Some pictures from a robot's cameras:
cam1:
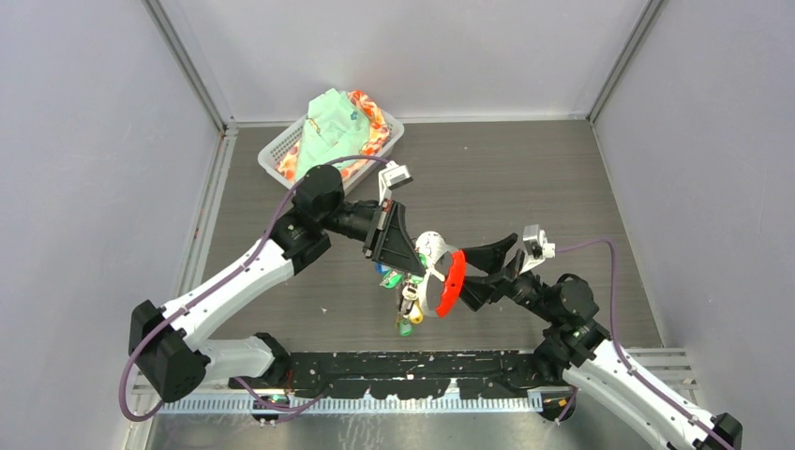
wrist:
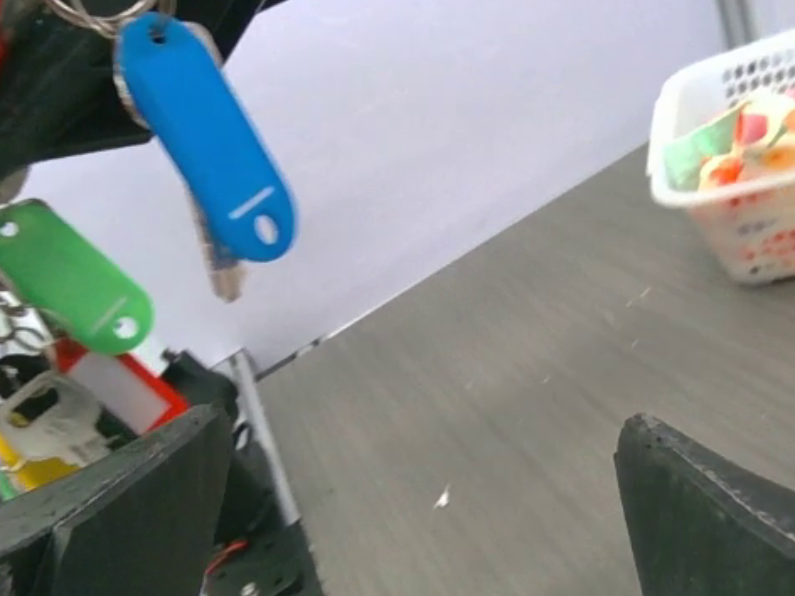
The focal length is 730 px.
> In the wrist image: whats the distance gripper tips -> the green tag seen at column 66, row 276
93mm.
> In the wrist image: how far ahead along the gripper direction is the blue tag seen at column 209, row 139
21mm.
